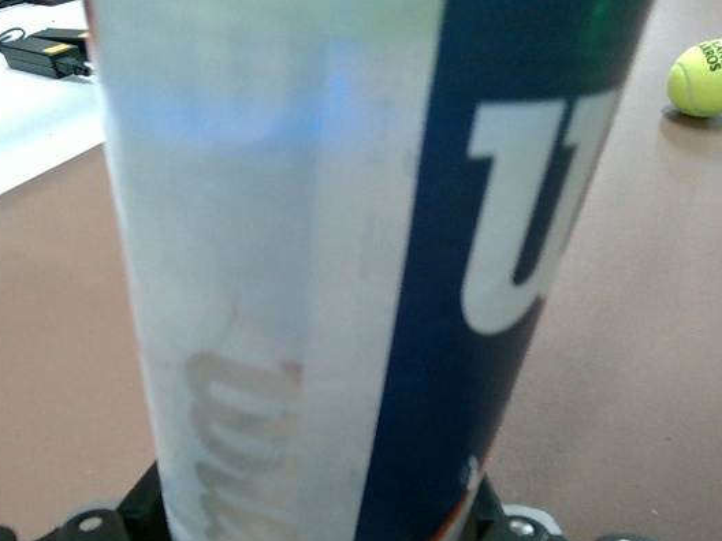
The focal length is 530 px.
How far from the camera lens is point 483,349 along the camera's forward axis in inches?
3.00

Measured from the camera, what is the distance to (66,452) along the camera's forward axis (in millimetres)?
236

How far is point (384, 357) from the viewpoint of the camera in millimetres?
70

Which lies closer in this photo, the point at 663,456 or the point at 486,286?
the point at 486,286

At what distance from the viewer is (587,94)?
6.2 cm

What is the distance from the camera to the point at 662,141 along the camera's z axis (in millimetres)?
471

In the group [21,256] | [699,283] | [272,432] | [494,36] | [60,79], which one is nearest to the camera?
[494,36]

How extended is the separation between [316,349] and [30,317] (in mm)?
306

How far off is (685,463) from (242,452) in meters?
0.224

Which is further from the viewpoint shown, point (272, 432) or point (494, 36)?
point (272, 432)

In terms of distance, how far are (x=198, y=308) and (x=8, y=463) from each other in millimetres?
227

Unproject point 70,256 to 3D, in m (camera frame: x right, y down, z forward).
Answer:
(-0.197, -0.010, 0.355)

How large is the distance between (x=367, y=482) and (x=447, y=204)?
4.5cm

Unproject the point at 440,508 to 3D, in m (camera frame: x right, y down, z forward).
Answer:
(0.014, 0.043, 0.093)

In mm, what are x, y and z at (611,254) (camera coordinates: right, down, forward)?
(163, -10, 344)

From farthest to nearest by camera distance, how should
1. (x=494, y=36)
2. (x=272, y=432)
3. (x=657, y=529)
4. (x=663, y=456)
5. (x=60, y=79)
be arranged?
(x=60, y=79), (x=663, y=456), (x=657, y=529), (x=272, y=432), (x=494, y=36)

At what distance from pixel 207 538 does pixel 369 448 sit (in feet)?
0.142

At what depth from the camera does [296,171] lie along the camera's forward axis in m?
0.059

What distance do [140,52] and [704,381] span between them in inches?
11.56

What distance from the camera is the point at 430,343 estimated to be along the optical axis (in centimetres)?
7.0

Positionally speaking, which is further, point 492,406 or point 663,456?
point 663,456

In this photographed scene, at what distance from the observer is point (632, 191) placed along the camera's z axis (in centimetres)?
40.5

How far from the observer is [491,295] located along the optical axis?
2.79 inches
